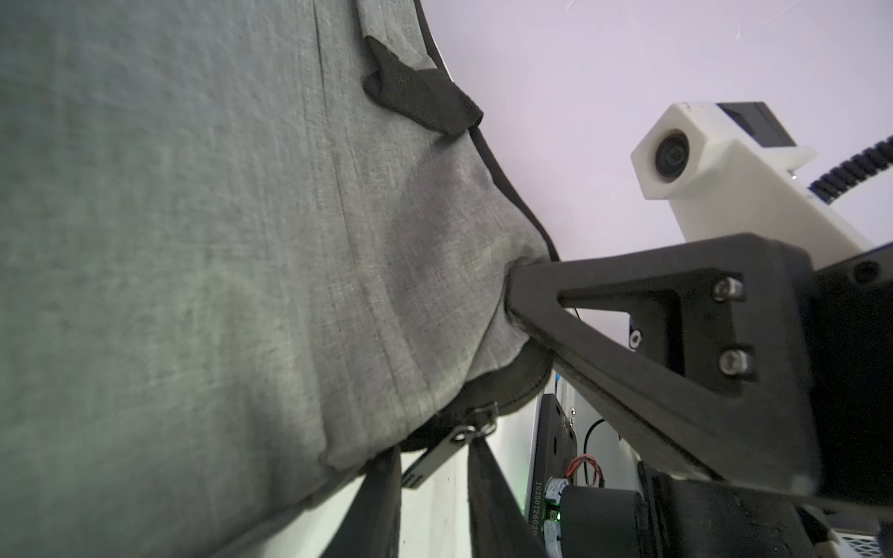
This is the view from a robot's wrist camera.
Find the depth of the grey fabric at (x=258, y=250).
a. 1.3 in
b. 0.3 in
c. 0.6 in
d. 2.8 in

d

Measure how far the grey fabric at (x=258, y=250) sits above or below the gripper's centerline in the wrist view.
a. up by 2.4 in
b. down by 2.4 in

a

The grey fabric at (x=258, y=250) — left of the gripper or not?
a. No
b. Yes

b

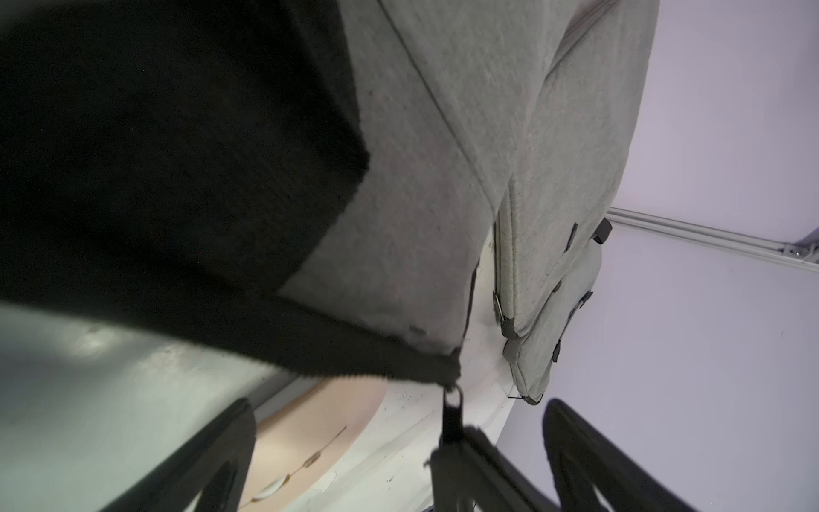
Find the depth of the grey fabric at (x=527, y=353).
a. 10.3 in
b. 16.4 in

b

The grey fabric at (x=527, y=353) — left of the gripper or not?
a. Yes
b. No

b

